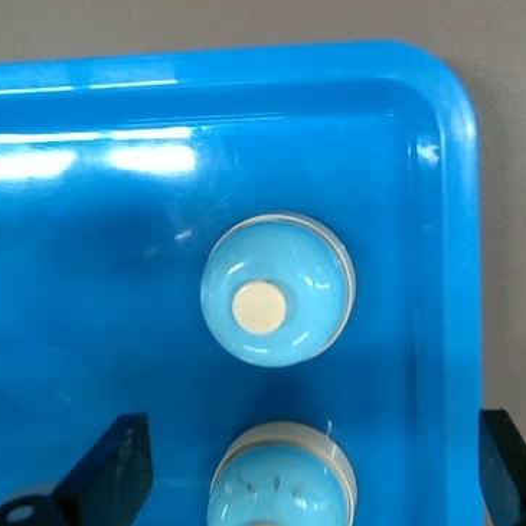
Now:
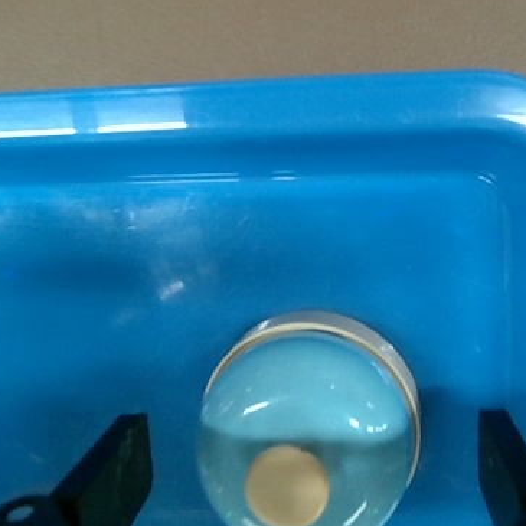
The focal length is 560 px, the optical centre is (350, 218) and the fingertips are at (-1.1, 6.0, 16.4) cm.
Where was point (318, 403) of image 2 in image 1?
[284, 261]
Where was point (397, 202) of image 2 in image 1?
[336, 135]
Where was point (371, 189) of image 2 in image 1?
[318, 126]
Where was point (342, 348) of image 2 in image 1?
[301, 230]
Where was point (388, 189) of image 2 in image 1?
[330, 126]
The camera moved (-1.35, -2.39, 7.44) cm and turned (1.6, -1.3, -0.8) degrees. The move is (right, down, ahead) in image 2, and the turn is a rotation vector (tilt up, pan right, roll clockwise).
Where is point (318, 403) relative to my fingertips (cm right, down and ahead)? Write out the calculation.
Same point in image 1: (284, 261)
Lens distortion: small
Corrected for the turn = (284, 261) rotated by (-1.6, 1.3, 0.8) degrees = (296, 276)
Disparity in y = 276 - 403 = -127 px
Pixels from centre = 276 - 218 = 58 px
Depth = (focal length * move down - pixels from centre * move ahead) / disparity = (560 * (-2.39) - 58 * 7.44) / (-127) = (-1338.4 - 431.52) / (-127) = -1769.92 / (-127) = 13.9 cm
Right of the camera = (x - centre x) * depth / focal length = (318 - 350) * 13.9 / 560 = -0.8 cm
Down from the camera = (y - centre y) * depth / focal length = (403 - 218) * 13.9 / 560 = 4.6 cm
From the fingertips = (right, down, depth) - fingertips = (-0.8, 4.6, 13.9) - (-1.1, 6.0, 16.4) = (0.3, -1.4, -2.5) cm
Between the fingers? maybe
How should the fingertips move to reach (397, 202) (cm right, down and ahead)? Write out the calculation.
Same point in image 1: (336, 135)
Lens distortion: small
Corrected for the turn = (336, 135) rotated by (-1.6, 1.3, 0.8) degrees = (350, 151)
Disparity in y = 151 - 202 = -51 px
Pixels from centre = 151 - 218 = -67 px
Depth = (focal length * move down - pixels from centre * move ahead) / disparity = (560 * (-2.39) - (-67) * 7.44) / (-51) = (-1338.4 - (-498.48)) / (-51) = -839.92 / (-51) = 16.5 cm
Right of the camera = (x - centre x) * depth / focal length = (397 - 350) * 16.5 / 560 = 1.4 cm
Down from the camera = (y - centre y) * depth / focal length = (202 - 218) * 16.5 / 560 = -0.5 cm
From the fingertips = (right, down, depth) - fingertips = (1.4, -0.5, 16.5) - (-1.1, 6.0, 16.4) = (2.5, -6.5, 0.1) cm
Between the fingers? no
